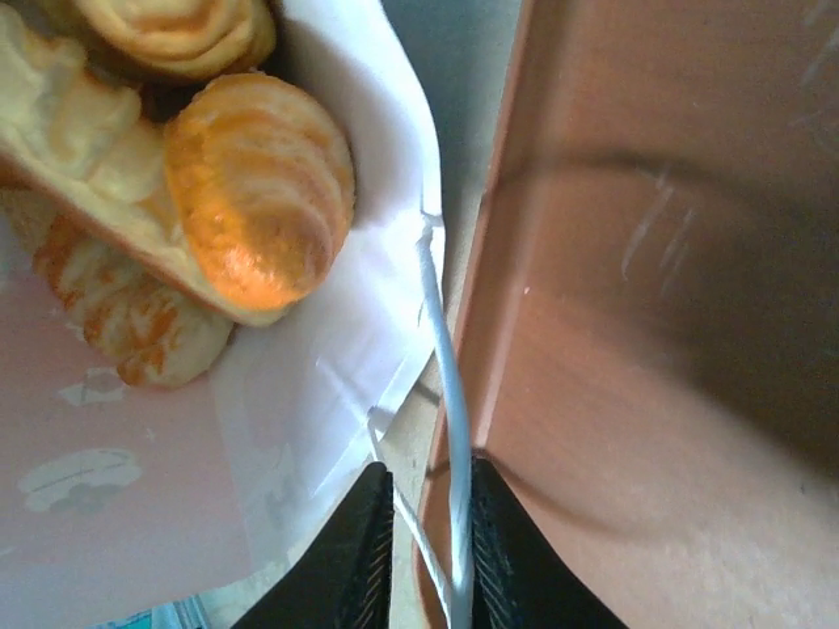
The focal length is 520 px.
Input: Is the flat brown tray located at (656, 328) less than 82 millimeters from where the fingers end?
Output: yes
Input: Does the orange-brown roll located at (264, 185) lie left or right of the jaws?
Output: left
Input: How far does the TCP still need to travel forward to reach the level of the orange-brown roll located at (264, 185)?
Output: 5.7 centimeters
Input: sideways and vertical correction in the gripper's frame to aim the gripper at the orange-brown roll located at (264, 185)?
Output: 4.1 centimeters to the left and 4.2 centimeters up
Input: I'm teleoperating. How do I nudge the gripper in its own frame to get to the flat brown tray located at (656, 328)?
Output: 4.7 centimeters to the right, 2.2 centimeters up and 2.2 centimeters forward
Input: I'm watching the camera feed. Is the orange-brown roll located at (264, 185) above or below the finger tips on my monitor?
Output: above
